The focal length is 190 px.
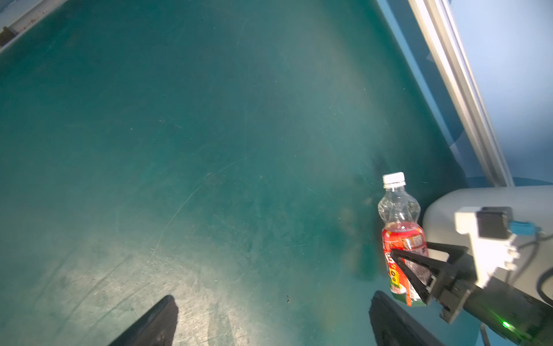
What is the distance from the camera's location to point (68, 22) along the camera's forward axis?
173mm

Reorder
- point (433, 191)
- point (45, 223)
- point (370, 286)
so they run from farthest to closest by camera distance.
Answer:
point (433, 191)
point (370, 286)
point (45, 223)

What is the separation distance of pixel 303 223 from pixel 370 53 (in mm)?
313

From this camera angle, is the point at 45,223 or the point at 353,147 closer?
the point at 45,223

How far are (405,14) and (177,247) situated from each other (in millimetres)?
509

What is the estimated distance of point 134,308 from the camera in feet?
0.656

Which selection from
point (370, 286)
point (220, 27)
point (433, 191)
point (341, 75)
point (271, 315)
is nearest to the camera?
point (220, 27)

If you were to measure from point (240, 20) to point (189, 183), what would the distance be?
201mm

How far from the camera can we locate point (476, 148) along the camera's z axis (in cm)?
41.0

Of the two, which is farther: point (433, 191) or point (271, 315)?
point (433, 191)

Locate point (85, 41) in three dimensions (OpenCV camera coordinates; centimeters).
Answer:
(-17.4, -12.4, 17.9)

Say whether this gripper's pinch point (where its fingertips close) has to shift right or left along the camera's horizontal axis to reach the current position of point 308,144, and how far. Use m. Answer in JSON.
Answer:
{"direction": "right", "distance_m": 0.054}

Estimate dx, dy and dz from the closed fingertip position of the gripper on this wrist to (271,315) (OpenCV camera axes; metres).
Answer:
(-0.002, 0.122, 0.180)

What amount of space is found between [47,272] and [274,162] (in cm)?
24.7

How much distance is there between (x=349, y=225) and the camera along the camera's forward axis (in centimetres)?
33.9

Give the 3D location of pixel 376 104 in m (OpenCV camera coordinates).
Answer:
(0.194, -0.141, 0.363)

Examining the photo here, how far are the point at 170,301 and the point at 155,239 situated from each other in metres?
0.144

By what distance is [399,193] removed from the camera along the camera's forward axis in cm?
33.2

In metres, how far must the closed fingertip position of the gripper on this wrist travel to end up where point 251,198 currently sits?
0.167

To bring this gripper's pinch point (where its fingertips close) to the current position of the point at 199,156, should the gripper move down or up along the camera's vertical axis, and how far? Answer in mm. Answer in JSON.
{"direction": "up", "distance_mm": 82}

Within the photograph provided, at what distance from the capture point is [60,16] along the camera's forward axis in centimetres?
17.1

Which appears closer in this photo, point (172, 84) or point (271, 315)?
point (172, 84)

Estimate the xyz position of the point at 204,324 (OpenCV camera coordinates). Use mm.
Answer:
(-84, 156, 232)

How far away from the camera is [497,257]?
8.96 inches

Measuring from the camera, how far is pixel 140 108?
198mm

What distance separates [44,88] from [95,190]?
3.53 inches

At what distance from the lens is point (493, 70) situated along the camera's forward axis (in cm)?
33.5
